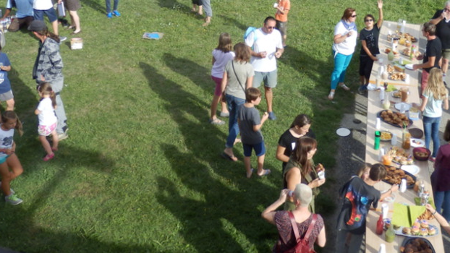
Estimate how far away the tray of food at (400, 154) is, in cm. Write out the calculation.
Endpoints: (391, 155), (411, 155)
Real size ≈ 29.4 cm
Size in the image = 411 - 391 = 20 px
Focal length ≈ 560 px
Depth = focal length * real size / size in the image = 560 * 29.4 / 20 = 823.2 cm
